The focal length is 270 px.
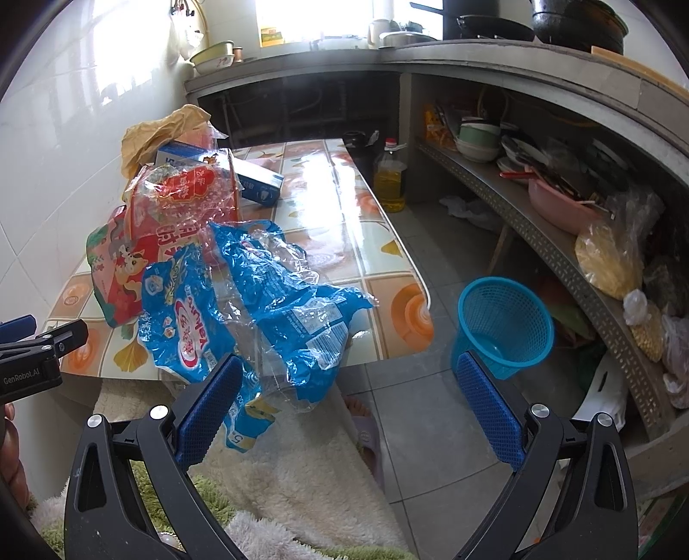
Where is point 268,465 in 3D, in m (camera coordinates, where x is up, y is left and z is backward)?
(-0.146, 0.066, -0.174)

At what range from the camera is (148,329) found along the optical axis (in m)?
0.202

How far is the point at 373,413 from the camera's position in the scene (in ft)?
1.978

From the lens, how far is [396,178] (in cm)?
111.7

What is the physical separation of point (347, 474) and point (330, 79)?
5.207 feet

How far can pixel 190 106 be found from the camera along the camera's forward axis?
0.936 ft

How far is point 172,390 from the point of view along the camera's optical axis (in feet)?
0.596

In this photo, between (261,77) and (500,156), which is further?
(261,77)

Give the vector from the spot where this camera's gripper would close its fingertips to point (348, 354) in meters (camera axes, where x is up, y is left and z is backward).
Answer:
(-0.017, 0.002, -0.077)

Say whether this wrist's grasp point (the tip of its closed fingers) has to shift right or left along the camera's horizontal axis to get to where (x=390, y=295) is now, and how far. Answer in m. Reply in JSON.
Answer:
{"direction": "right", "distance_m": 0.037}

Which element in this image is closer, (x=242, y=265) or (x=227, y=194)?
(x=242, y=265)

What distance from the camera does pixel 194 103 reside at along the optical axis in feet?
2.918

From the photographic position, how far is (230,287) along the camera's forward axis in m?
0.203

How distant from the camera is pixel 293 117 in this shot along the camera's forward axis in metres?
1.310

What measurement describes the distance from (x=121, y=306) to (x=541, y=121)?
1.366 metres

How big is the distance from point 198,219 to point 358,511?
1.067 ft

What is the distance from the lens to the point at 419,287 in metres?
0.248

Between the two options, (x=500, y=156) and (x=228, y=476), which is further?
(x=500, y=156)

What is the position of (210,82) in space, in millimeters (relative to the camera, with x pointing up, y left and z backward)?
(945, 640, -826)

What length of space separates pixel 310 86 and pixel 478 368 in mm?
1594

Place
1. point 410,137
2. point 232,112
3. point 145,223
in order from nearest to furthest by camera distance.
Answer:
point 145,223 → point 410,137 → point 232,112

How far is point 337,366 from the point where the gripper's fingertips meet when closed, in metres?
0.041

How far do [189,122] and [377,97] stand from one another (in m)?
1.358

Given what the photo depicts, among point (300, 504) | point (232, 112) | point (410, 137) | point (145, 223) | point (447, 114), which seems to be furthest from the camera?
point (232, 112)

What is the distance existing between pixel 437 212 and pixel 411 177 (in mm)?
208

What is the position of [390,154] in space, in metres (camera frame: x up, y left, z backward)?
(0.586, -0.180, -1.061)

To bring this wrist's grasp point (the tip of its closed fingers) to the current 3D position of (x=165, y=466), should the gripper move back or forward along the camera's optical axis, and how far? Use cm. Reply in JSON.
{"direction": "back", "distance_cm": 8.5}
